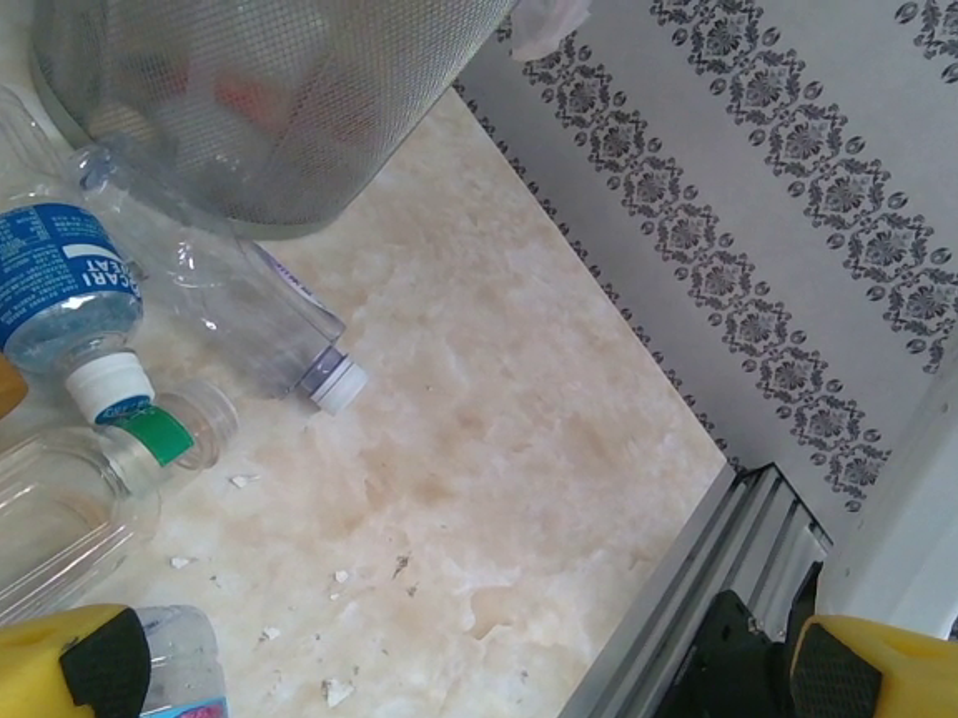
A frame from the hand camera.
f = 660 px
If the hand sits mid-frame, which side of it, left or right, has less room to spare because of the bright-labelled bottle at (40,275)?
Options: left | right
left
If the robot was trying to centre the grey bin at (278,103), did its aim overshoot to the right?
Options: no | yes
yes
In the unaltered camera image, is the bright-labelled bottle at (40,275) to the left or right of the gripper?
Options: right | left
left
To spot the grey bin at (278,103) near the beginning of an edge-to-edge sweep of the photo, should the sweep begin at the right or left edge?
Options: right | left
left
